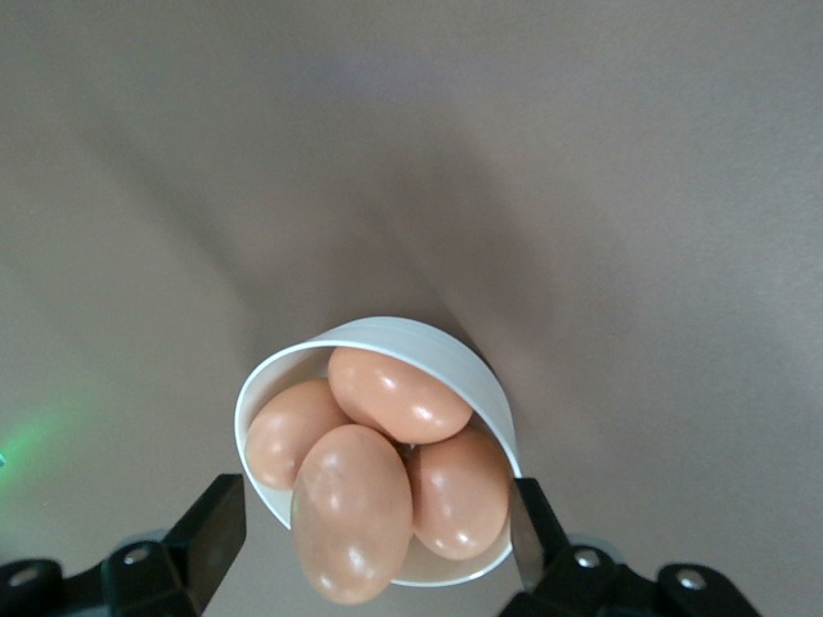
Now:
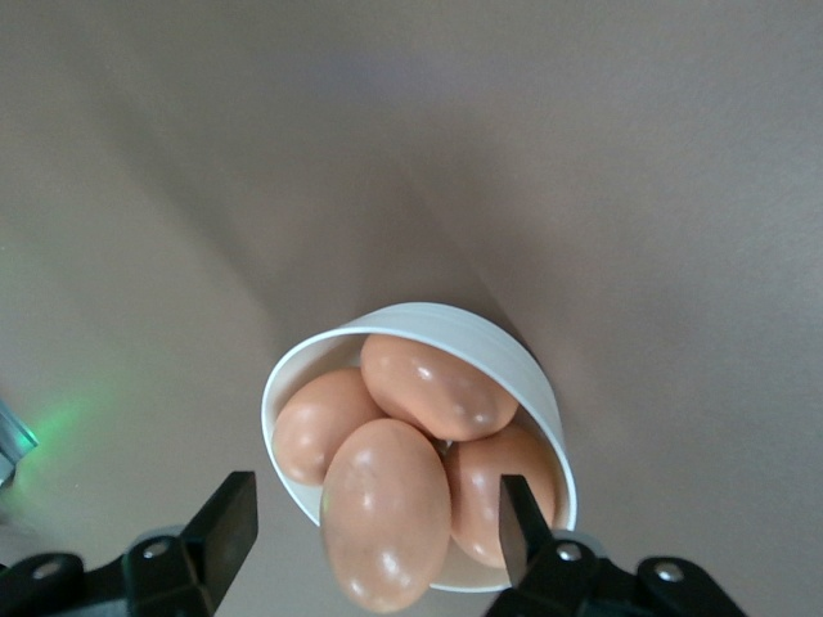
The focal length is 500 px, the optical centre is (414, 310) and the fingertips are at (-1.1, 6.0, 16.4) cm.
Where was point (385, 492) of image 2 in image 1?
[351, 493]
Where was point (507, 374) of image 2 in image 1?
[463, 384]
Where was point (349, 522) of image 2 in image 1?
[317, 521]
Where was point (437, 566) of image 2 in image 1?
[400, 559]
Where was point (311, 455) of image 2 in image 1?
[282, 461]
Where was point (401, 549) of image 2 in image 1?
[366, 544]
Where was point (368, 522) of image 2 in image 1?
[335, 521]
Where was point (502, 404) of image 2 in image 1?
[459, 409]
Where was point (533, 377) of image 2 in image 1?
[487, 385]
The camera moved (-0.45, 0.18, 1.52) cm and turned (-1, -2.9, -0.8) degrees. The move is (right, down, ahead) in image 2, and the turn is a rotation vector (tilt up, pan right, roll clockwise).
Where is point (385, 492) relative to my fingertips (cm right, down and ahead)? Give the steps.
Same point in image 1: (351, 493)
Lens distortion: small
Corrected for the turn = (351, 493) rotated by (1, 2.9, 0.8) degrees = (374, 482)
Shift in x = 374 - 385 = -11 px
Pixels from centre = 374 - 414 = -40 px
Depth = (focal length · move right - pixels from centre · move ahead) / shift = (500 · (-0.45) - (-40) · 1.52) / (-11) = (-225 - (-60.8)) / (-11) = -164.2 / (-11) = 14.9 cm
Right of the camera = (x - centre x) · depth / focal length = (385 - 414) · 14.9 / 500 = -0.9 cm
Down from the camera = (y - centre y) · depth / focal length = (492 - 310) · 14.9 / 500 = 5.4 cm
From the fingertips = (right, down, depth) - fingertips = (-0.9, 5.4, 14.9) - (-1.1, 6.0, 16.4) = (0.2, -0.6, -1.5) cm
Between the fingers? yes
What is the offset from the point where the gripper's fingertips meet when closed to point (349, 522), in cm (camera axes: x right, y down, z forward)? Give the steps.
Same point in image 1: (317, 521)
Lens distortion: small
Corrected for the turn = (317, 521) rotated by (1, 2.9, 0.8) degrees = (341, 508)
Shift in y = 508 - 522 = -14 px
Pixels from centre = 508 - 310 = 198 px
Depth = (focal length · move down - pixels from centre · move ahead) / shift = (500 · 0.18 - 198 · 1.52) / (-14) = (90 - 300.96) / (-14) = -210.96 / (-14) = 15.1 cm
Right of the camera = (x - centre x) · depth / focal length = (349 - 414) · 15.1 / 500 = -2.0 cm
Down from the camera = (y - centre y) · depth / focal length = (522 - 310) · 15.1 / 500 = 6.4 cm
From the fingertips = (right, down, depth) - fingertips = (-2.0, 6.4, 15.1) - (-1.1, 6.0, 16.4) = (-0.9, 0.4, -1.3) cm
Between the fingers? yes
